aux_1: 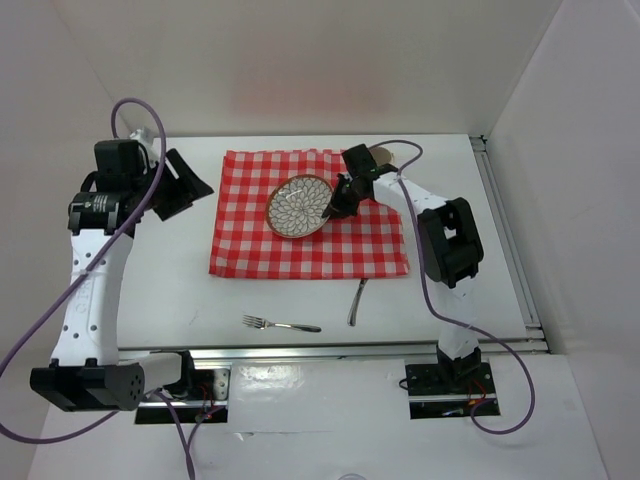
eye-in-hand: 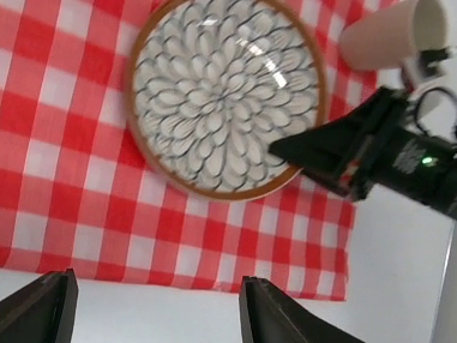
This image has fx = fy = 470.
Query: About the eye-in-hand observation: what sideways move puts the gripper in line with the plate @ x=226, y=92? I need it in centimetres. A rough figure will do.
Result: Right by 6 centimetres.
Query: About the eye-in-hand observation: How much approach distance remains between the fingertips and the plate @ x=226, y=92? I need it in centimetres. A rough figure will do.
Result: 35 centimetres.
